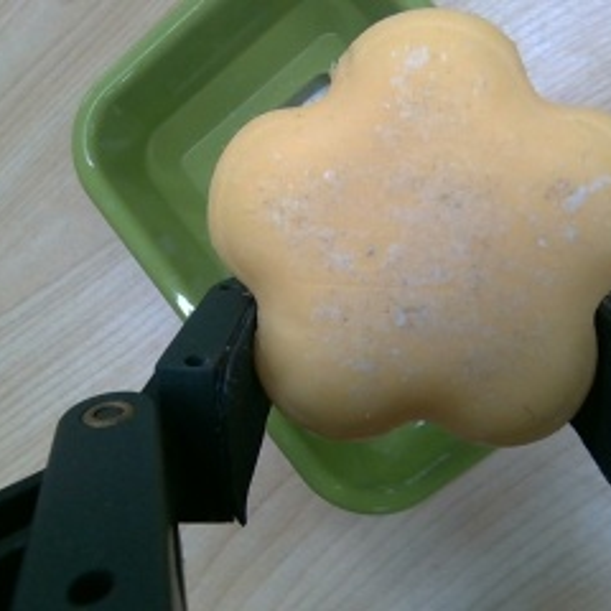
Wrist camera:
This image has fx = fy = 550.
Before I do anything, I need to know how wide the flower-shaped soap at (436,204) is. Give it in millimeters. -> My estimate is 61 mm.
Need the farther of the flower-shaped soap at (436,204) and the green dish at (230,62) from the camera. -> The green dish, I'd say.
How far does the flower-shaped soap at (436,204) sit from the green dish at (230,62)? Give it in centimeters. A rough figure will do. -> Close to 9 cm.
